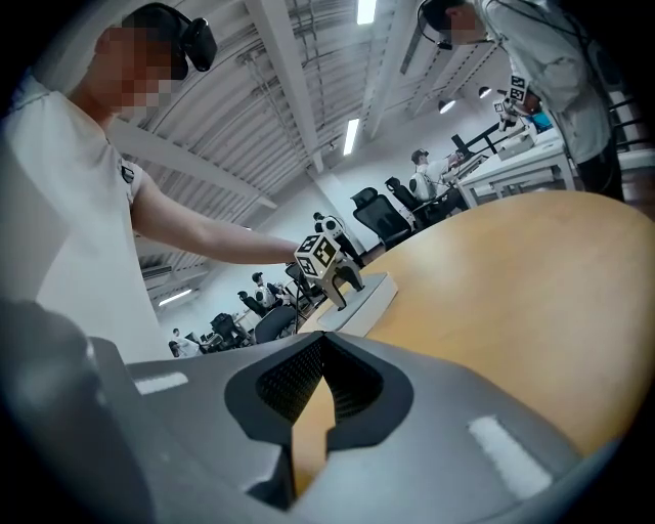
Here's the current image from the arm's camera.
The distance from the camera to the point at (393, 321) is 32.1 cm.
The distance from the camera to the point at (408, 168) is 394.6 cm.
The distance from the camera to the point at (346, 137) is 271.8 cm.
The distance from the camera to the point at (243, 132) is 188.3 cm.
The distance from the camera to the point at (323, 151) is 372.5 cm.
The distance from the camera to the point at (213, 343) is 315.0 cm.
